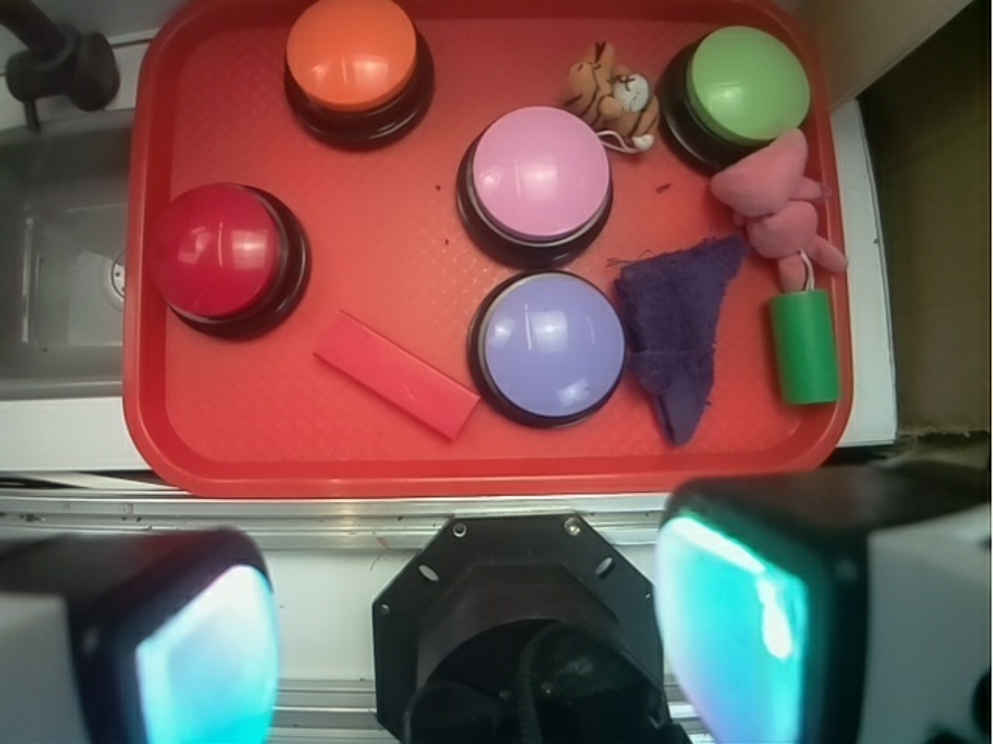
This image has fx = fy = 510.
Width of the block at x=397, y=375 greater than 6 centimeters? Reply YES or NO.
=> NO.
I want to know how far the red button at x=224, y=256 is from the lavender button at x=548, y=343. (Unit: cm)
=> Estimated: 17.0 centimeters.
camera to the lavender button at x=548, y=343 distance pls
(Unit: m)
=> I'd estimate 0.260 meters.
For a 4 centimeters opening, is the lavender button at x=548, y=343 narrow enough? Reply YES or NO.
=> NO.
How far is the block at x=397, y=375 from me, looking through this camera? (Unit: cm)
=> Roughly 27.5 centimeters from the viewpoint.
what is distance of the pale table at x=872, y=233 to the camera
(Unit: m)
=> I'd estimate 0.291 meters.
